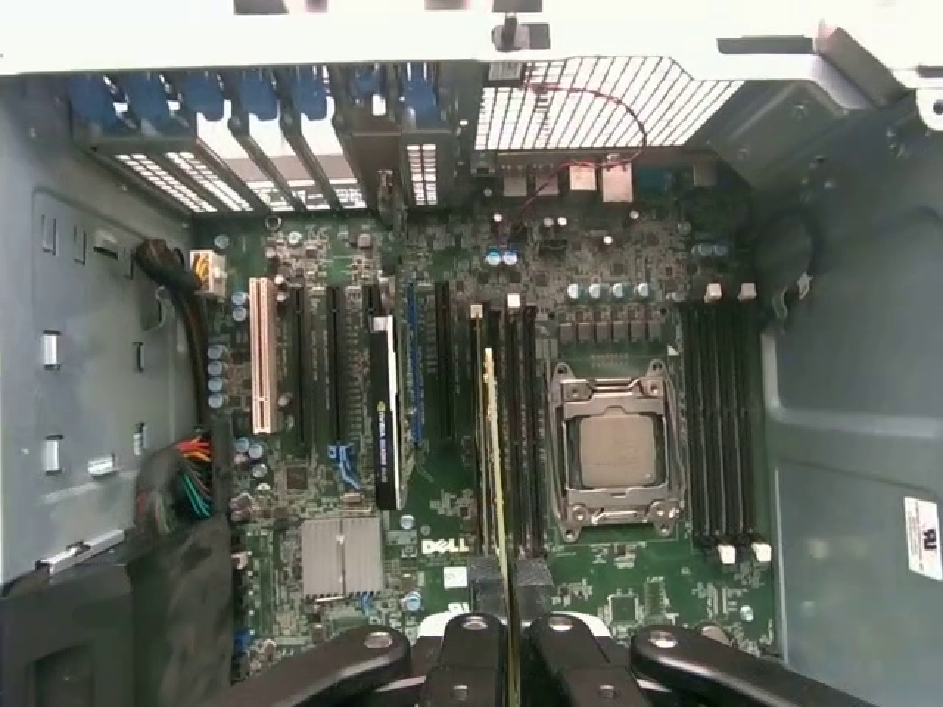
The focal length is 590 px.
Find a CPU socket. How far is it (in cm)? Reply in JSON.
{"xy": [615, 449], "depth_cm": 33.2}
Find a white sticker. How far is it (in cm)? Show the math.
Pixel: (920, 538)
Opposite edges: (920, 500), (926, 576)
Apparent size = √((926 − 920)² + (576 − 500)²) = 76 px
True size ≈ 3.0 cm
Depth = focal length × true size / apparent size = 590 × 3.0 / 76 = 23.3 cm
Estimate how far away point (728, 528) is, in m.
0.337
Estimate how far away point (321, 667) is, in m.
0.090
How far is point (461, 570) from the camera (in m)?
0.334
